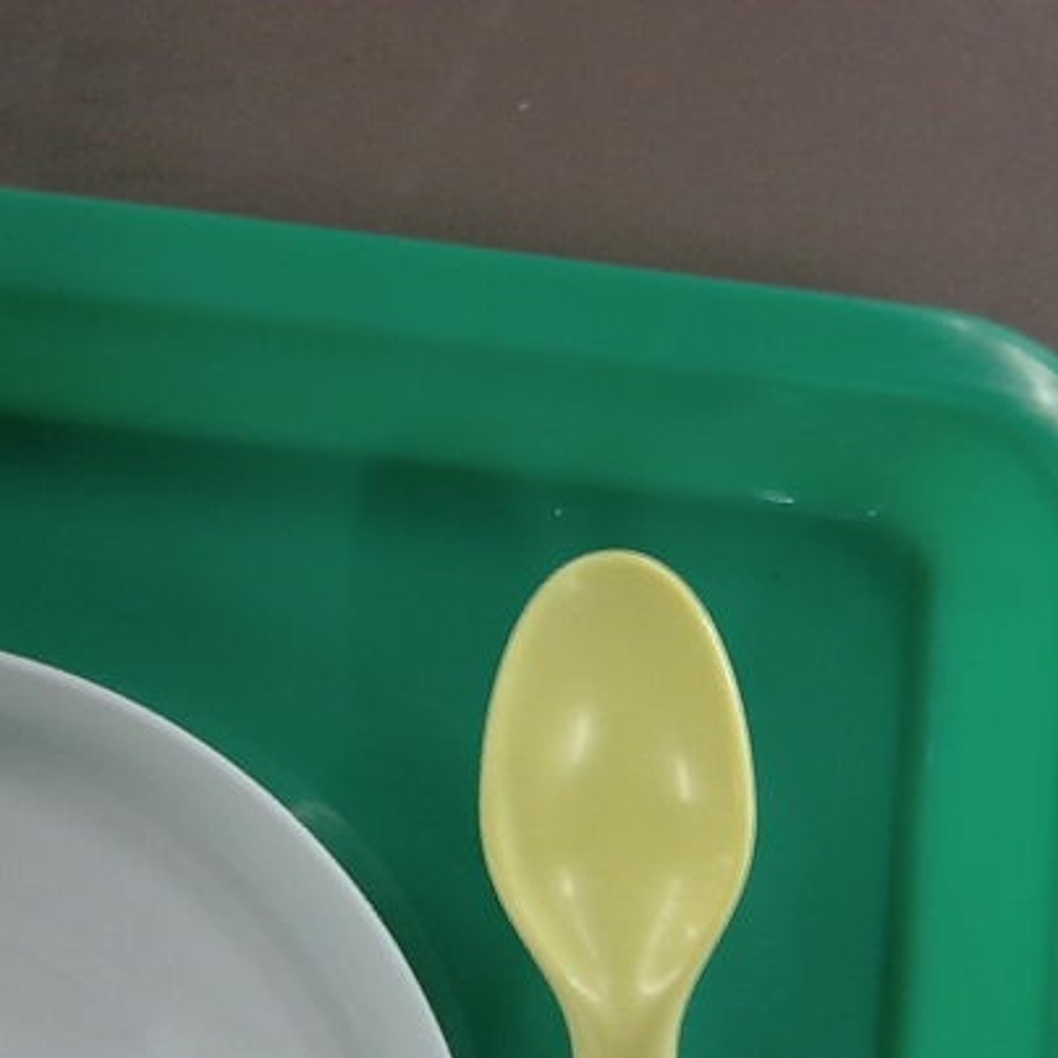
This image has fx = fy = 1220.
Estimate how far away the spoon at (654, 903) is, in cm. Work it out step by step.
True size ≈ 3.1 cm
Opposite edges: (501, 903), (739, 903)
Size in the image = 739 - 501 = 238 px
Depth = focal length · true size / size in the image = 1220 · 3.1 / 238 = 15.9 cm
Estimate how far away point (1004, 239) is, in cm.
21.0
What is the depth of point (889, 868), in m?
0.191
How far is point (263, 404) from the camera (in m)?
0.185
